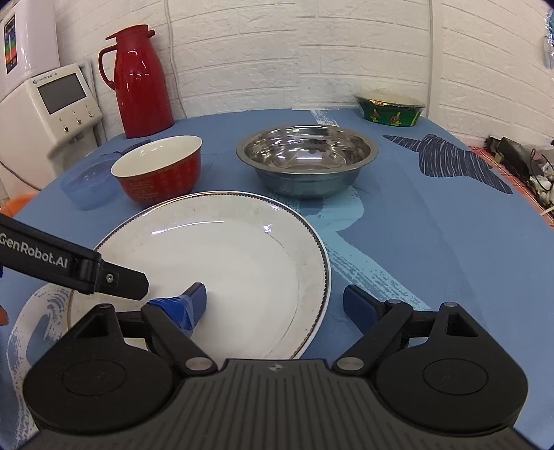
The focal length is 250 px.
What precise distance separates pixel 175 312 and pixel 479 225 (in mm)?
270

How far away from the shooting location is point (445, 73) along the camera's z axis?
1.589 ft

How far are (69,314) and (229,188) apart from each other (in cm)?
21.1

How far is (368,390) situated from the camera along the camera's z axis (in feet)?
0.15

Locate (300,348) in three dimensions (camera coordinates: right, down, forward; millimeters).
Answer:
(9, 50, 96)

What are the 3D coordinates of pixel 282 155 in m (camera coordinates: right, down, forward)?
(0.007, -0.081, 0.291)

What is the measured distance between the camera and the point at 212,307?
0.15m

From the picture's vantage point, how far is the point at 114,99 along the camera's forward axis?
0.59 metres

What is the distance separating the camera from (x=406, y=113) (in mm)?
437

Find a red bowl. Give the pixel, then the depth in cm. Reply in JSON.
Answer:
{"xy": [159, 172], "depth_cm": 21.8}

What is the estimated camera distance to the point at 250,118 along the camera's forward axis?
1.796 ft

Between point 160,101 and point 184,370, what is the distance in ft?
2.11

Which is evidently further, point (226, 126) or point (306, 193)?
point (226, 126)

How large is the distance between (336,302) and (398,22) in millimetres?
662

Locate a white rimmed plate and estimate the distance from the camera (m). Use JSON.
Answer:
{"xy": [242, 249], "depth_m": 0.186}

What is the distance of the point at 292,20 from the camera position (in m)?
0.47

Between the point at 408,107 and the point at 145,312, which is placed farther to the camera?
the point at 408,107

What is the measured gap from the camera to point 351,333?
0.455ft

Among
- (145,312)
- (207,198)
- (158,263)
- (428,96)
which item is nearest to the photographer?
(145,312)
